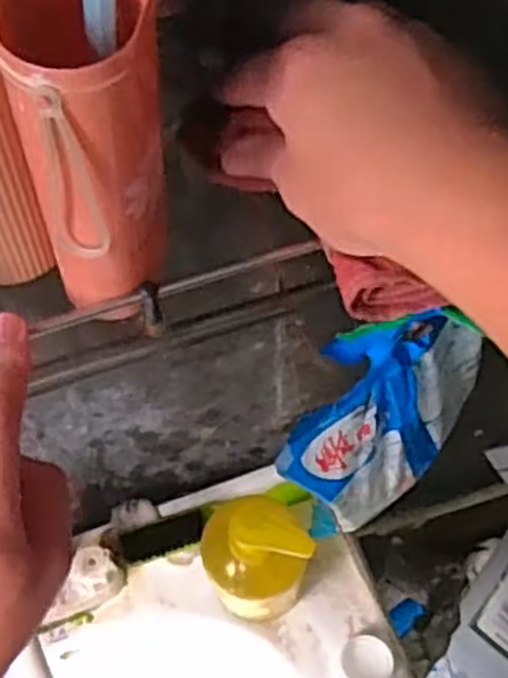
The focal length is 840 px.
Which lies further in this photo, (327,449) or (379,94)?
(327,449)

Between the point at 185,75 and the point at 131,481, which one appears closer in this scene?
the point at 185,75

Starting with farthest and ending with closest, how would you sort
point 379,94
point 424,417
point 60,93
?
point 424,417
point 379,94
point 60,93

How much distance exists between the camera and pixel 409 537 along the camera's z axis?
1.180m

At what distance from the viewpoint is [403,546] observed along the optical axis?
1178 mm

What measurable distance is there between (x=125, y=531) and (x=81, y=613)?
88 mm

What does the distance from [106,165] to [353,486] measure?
353mm

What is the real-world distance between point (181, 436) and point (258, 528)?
242mm

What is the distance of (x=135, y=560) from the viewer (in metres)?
0.789

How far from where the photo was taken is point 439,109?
31.0 centimetres

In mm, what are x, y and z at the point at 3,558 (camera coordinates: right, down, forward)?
(-99, 87, 322)

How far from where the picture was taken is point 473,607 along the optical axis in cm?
132.2

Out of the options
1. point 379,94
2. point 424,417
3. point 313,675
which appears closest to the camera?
point 379,94

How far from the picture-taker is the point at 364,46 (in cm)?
33.2

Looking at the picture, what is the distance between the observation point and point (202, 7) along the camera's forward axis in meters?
0.426

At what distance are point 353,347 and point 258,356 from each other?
0.659 feet

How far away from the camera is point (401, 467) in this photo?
0.635m

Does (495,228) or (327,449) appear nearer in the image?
(495,228)

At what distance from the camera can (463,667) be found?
137.2 cm

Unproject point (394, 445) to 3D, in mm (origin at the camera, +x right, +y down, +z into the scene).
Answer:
(101, 78, 602)

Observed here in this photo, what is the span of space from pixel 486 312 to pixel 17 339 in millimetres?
192

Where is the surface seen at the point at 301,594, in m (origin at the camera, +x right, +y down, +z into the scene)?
(0.047, 0.249, 0.796)

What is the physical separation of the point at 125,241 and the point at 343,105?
10.0 centimetres
